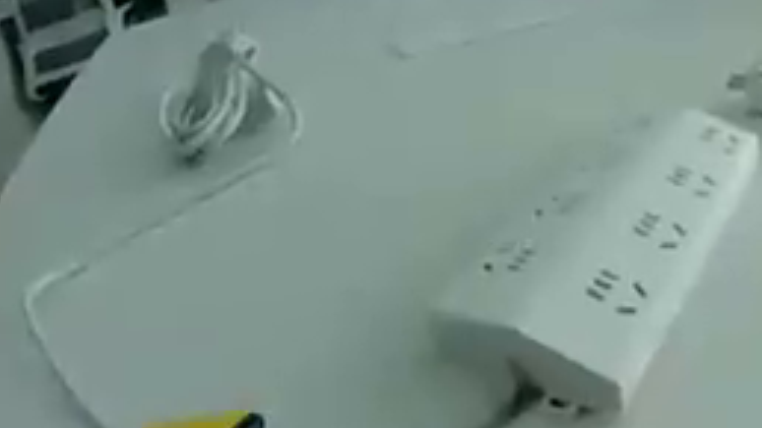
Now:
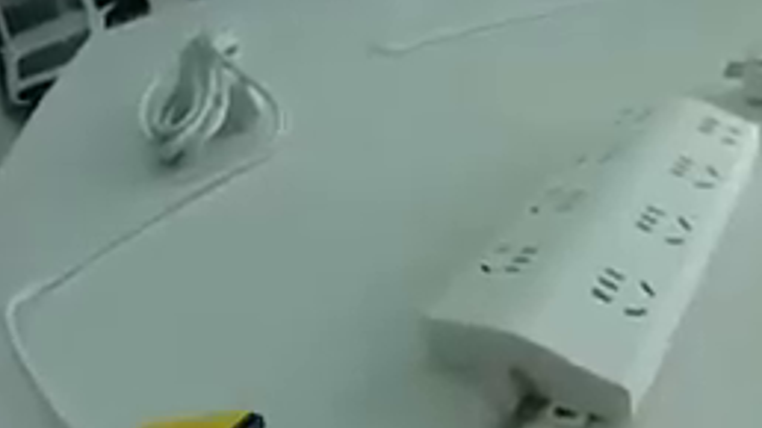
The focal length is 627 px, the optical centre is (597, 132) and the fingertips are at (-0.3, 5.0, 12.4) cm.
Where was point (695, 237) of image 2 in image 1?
[689, 242]
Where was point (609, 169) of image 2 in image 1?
[609, 176]
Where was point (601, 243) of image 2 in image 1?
[597, 245]
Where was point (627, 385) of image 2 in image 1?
[618, 379]
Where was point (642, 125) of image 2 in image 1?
[643, 133]
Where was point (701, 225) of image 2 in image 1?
[696, 231]
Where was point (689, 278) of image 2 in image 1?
[682, 280]
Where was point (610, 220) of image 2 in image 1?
[607, 224]
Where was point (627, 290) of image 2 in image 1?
[620, 290]
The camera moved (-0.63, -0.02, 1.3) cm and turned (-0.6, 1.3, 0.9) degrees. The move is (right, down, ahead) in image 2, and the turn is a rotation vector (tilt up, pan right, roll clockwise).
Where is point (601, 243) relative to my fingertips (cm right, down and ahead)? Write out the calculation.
Match in image 1: (597, 245)
Lens distortion: too large to triangulate
Depth ≈ 26.3 cm
Right of the camera = (x − centre x) × depth / focal length = (601 − 597) × 26.3 / 627 = 0.2 cm
Down from the camera = (y − centre y) × depth / focal length = (243 − 132) × 26.3 / 627 = 4.7 cm
Offset = (right, down, depth) − fingertips = (0.2, 4.7, 26.3) − (-0.3, 5.0, 12.4) = (0.5, -0.3, 13.9) cm
Would closing now pinch that exact spot? no
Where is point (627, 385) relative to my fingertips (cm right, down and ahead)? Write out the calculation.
Match in image 1: (618, 379)
Lens distortion: small
With the camera's turn undone = (618, 379) rotated by (0.6, -1.3, -0.9) degrees = (608, 371)
Parallax in x = 608 − 627 = -19 px
Pixels from centre = 608 − 597 = 11 px
Depth = (focal length × move right − pixels from centre × move ahead) / parallax = (627 × (-0.63) − 11 × 1.3) / (-19) = (-395.01 − 14.3) / (-19) = -409.31 / (-19) = 21.5 cm
Right of the camera ≈ 1.1 cm
Down from the camera ≈ 9.2 cm
Offset = (right, down, depth) − fingertips = (1.1, 9.2, 21.5) − (-0.3, 5.0, 12.4) = (1.4, 4.2, 9.1) cm
Would closing now pinch that exact spot? no
